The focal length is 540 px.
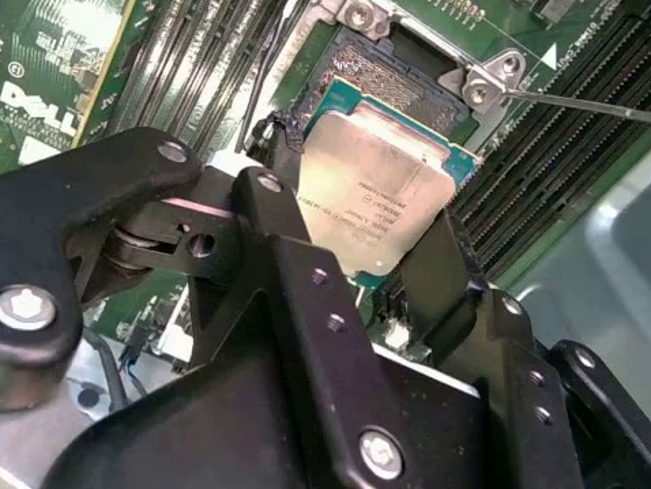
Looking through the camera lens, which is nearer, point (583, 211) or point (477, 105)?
point (477, 105)

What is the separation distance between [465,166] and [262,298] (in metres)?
0.09

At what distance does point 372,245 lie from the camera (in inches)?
6.29

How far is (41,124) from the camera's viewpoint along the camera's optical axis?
7.39 inches

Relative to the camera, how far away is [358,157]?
143 mm

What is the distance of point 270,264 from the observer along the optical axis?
0.292ft

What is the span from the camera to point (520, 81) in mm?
178

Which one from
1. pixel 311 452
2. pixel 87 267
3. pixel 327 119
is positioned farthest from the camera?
pixel 327 119

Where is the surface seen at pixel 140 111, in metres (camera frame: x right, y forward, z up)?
(-0.063, 0.181, 0.045)

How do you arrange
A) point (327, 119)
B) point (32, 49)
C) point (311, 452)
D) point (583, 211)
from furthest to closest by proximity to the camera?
1. point (583, 211)
2. point (32, 49)
3. point (327, 119)
4. point (311, 452)

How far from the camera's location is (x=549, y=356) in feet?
0.39

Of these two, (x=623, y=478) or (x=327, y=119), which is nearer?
(x=623, y=478)

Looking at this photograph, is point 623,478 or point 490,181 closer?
point 623,478

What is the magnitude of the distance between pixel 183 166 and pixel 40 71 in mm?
107

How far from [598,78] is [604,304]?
76 mm

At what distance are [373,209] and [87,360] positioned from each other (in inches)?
7.66

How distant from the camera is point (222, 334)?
0.322ft

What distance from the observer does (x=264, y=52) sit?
0.17 m

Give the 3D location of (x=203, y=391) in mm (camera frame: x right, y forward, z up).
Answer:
(-15, 68, -19)

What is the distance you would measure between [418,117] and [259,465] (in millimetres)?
144

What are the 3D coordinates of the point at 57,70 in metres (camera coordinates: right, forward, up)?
(-0.090, 0.177, 0.058)

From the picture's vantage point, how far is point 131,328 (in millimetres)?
242

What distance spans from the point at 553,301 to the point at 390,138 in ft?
0.35
